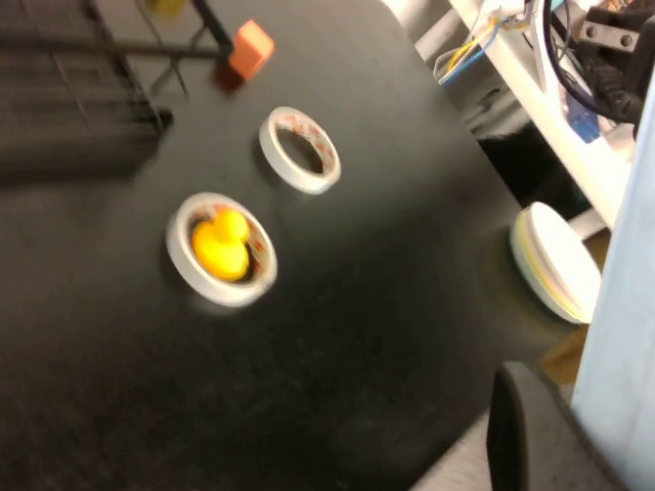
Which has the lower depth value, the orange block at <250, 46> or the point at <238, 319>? point at <238, 319>
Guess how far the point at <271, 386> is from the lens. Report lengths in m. 0.505
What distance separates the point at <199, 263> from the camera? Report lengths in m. 0.508
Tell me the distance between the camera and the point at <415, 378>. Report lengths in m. 0.623
